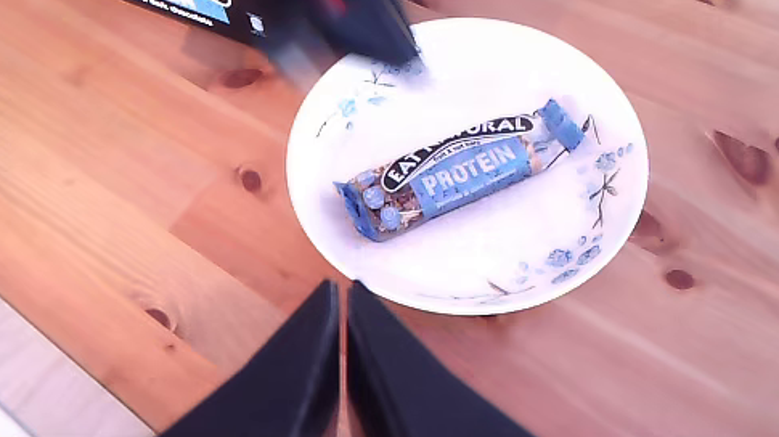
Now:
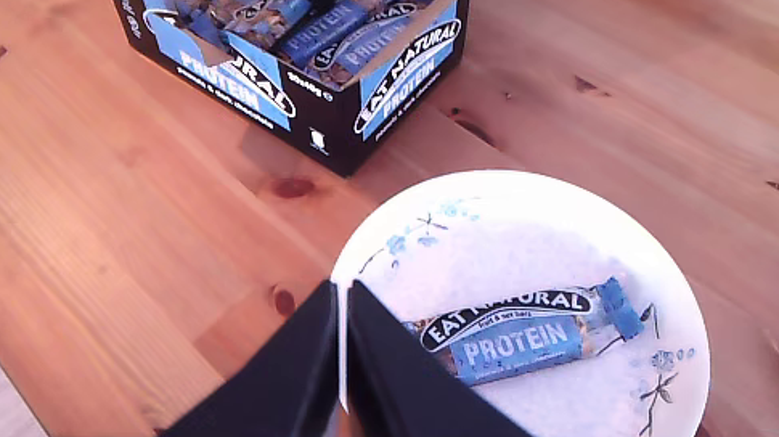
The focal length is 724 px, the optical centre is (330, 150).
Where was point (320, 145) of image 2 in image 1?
[259, 29]
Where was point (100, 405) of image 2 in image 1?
[90, 300]
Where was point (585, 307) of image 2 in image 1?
[528, 127]
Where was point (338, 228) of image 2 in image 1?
[290, 106]
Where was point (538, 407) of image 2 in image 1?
[499, 224]
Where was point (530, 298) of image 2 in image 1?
[478, 128]
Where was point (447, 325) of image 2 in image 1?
[404, 165]
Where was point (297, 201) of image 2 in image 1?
[247, 89]
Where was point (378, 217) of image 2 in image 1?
[324, 84]
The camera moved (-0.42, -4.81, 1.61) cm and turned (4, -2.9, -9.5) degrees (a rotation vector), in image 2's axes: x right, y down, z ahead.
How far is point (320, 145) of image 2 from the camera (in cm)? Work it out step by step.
Match in image 1: (259, 29)
Lens distortion: small
Corrected for the turn = (259, 29) rotated by (-4, 2.9, 9.5) degrees = (313, 74)
Parallax in y = 74 - 145 = -71 px
Pixels from centre = 74 - 150 = -76 px
Depth = (focal length · move down - pixels from centre · move ahead) / parallax = (724 · (-4.81) - (-76) · 1.61) / (-71) = (-3482.44 - (-122.36)) / (-71) = -3360.08 / (-71) = 47.3 cm
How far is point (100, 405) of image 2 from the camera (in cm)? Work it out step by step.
Match in image 1: (90, 300)
Lens distortion: small
Corrected for the turn = (90, 300) rotated by (-4, 2.9, 9.5) degrees = (101, 311)
Parallax in y = 311 - 405 = -94 px
Pixels from centre = 311 - 150 = 161 px
Depth = (focal length · move down - pixels from centre · move ahead) / parallax = (724 · (-4.81) - 161 · 1.61) / (-94) = (-3482.44 - 259.21) / (-94) = -3741.65 / (-94) = 39.8 cm
